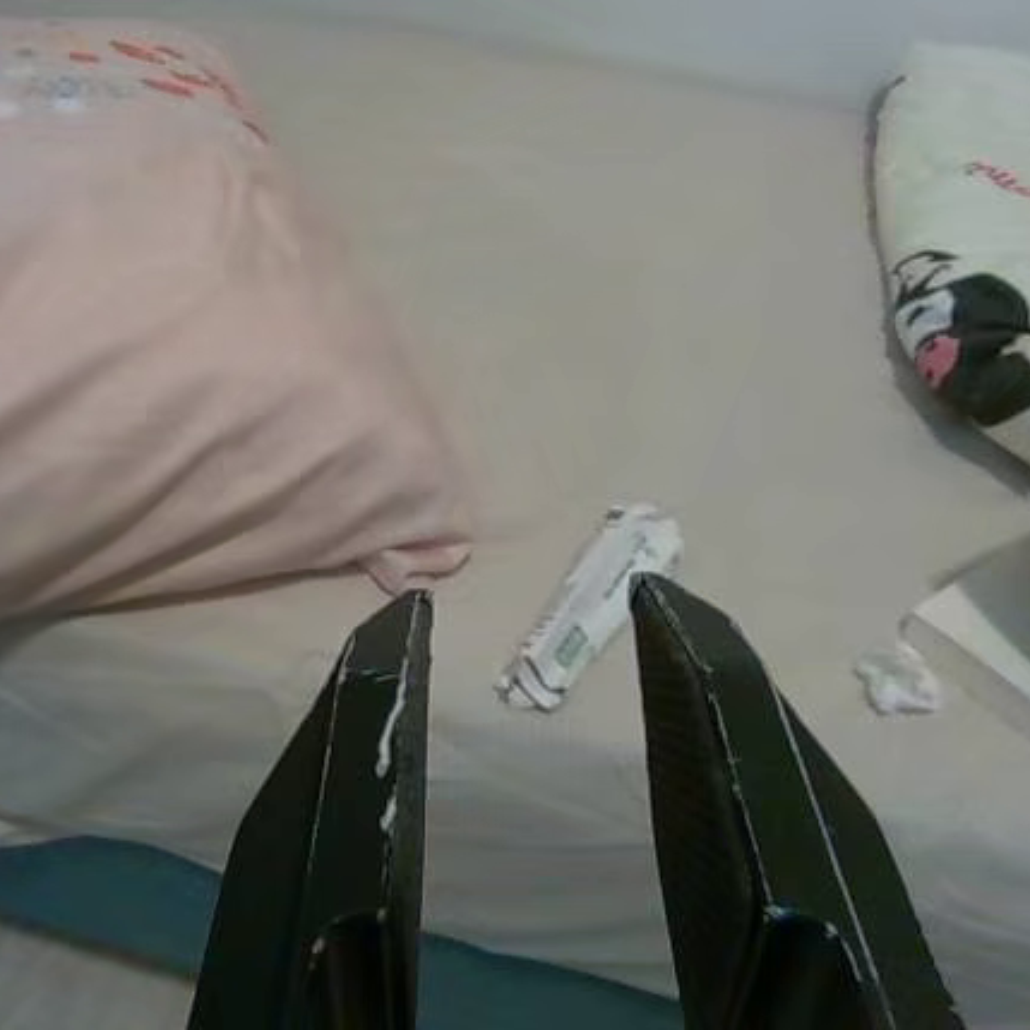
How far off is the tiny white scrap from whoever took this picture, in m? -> Maybe 0.455 m.
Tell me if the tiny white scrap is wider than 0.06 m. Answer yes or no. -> No.
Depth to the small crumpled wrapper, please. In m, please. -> The small crumpled wrapper sits about 0.478 m away.
